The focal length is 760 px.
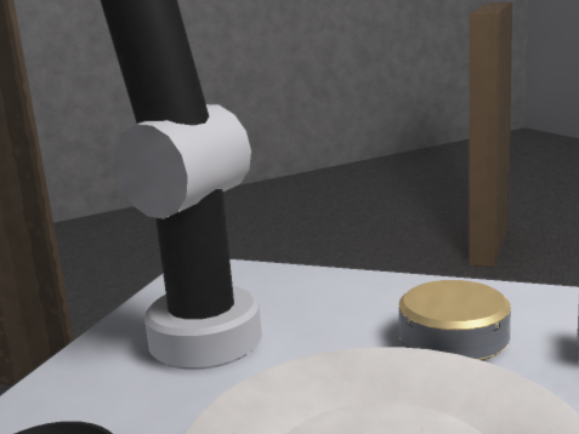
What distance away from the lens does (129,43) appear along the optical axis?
539 mm

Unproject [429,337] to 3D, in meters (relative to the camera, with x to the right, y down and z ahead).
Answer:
(0.104, 0.090, 0.569)

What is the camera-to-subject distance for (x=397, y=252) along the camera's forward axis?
2774mm

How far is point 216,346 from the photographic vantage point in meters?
0.58

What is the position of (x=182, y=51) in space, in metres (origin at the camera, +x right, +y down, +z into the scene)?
(-0.078, -0.121, 0.551)

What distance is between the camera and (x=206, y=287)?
23.12 inches

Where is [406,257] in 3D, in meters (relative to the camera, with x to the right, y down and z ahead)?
(0.416, 0.145, 2.724)

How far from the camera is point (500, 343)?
57.3 centimetres

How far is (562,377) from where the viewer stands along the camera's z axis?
21.41 inches

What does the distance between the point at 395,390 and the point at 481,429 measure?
0.07 meters

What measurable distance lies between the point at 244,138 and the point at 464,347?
228 mm

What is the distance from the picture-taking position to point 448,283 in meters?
0.63

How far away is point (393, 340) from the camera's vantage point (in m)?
0.61

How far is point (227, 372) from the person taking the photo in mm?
581
